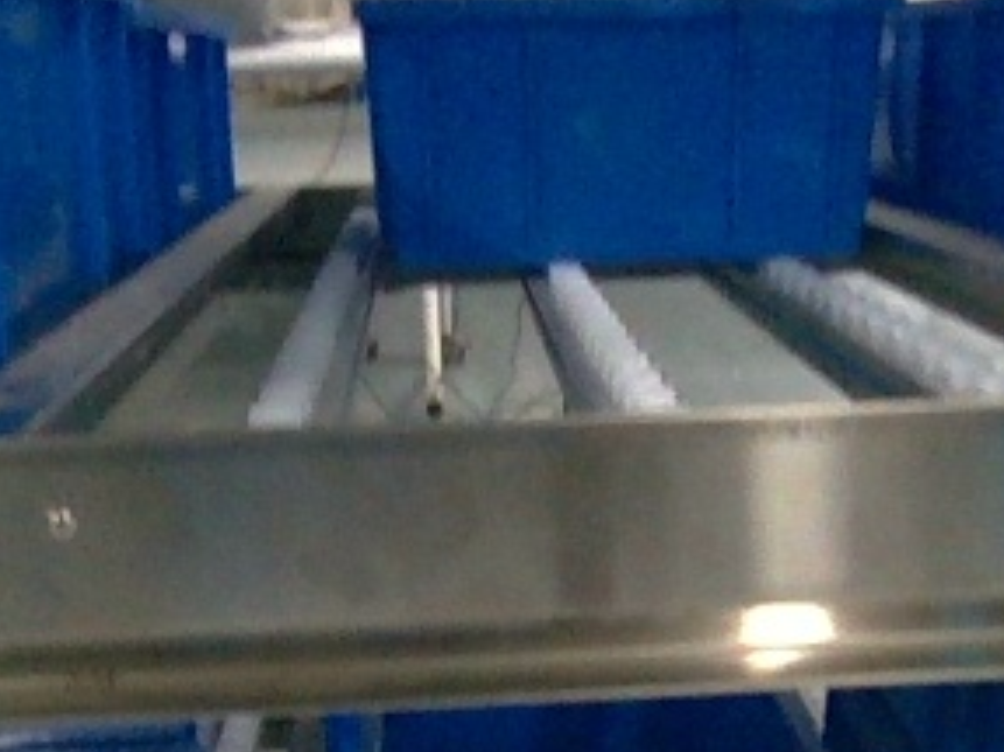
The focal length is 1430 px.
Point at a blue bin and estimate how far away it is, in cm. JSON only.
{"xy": [603, 131], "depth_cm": 88.1}
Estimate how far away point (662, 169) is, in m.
0.89
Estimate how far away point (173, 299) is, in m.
0.71
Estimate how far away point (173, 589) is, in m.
0.45
